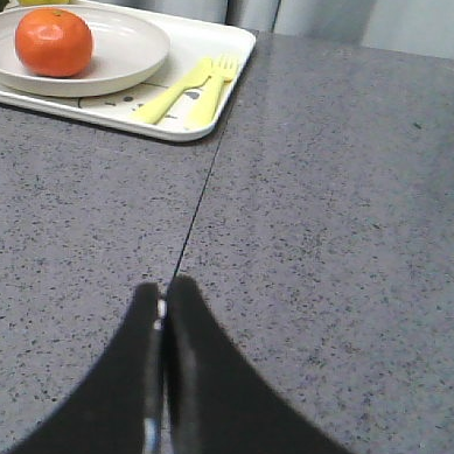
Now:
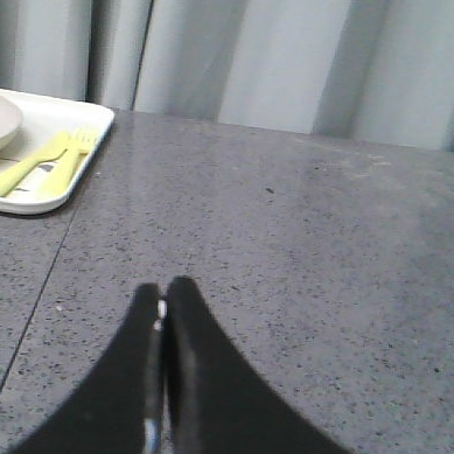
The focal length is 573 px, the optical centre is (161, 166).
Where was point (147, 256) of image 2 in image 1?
[290, 188]
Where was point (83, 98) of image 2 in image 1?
[223, 19]
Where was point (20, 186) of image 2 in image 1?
[169, 113]
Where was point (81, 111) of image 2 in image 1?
[223, 36]
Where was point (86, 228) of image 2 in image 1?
[232, 157]
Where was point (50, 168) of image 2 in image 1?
[196, 96]
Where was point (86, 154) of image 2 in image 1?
[230, 82]
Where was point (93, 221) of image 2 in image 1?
[238, 150]
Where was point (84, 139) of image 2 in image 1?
[227, 66]
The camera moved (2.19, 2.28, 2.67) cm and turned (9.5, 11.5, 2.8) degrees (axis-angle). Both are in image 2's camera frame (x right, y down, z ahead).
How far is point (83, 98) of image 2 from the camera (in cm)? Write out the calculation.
Match in image 1: (223, 19)
Lens distortion: small
Corrected for the turn = (223, 19) rotated by (-9.5, -11.5, -2.8) degrees = (102, 117)
Parallax in x = 102 - 83 = 19 px
Pixels from centre = 102 - 161 = -59 px
Depth = (focal length × move right - pixels from centre × move ahead) / parallax = (573 × 2.19 - (-59) × 2.67) / 19 = (1254.87 - (-157.53)) / 19 = 1412.4 / 19 = 74.3 cm
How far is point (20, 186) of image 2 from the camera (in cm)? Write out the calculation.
Match in image 1: (169, 113)
Lens distortion: small
Corrected for the turn = (169, 113) rotated by (-9.5, -11.5, -2.8) degrees = (52, 211)
Parallax in x = 52 - 20 = 32 px
Pixels from centre = 52 - 161 = -109 px
Depth = (focal length × move right - pixels from centre × move ahead) / parallax = (573 × 2.19 - (-109) × 2.67) / 32 = (1254.87 - (-291.03)) / 32 = 1545.9 / 32 = 48.3 cm
